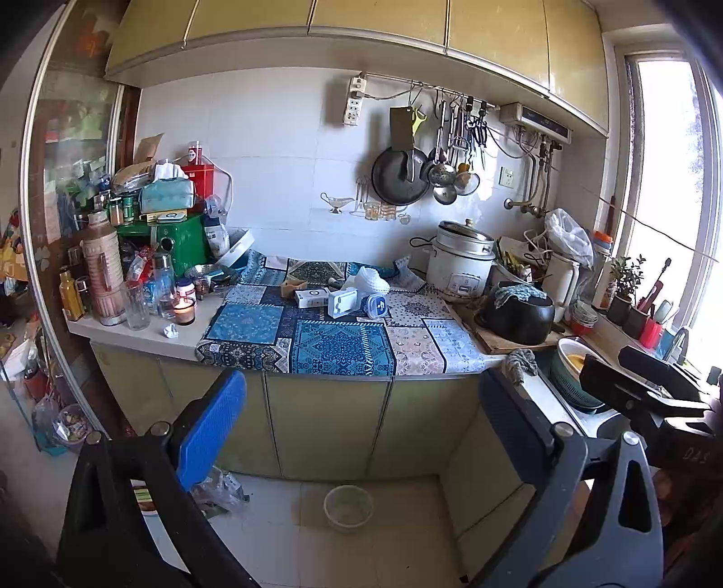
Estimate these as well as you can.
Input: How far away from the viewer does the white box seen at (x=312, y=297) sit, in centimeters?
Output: Around 86.2 centimeters.
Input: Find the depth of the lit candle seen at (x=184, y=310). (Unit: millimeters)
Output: Roughly 656 millimeters.
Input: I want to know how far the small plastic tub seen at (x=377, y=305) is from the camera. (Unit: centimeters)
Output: It's roughly 84.0 centimeters from the lens.
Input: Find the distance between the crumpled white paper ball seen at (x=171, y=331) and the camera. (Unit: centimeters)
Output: Around 60.3 centimeters.
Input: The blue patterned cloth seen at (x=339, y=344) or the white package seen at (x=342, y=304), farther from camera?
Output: The more distant is the white package.
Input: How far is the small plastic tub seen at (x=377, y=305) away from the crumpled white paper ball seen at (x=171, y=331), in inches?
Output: Best guess: 23.8 inches.
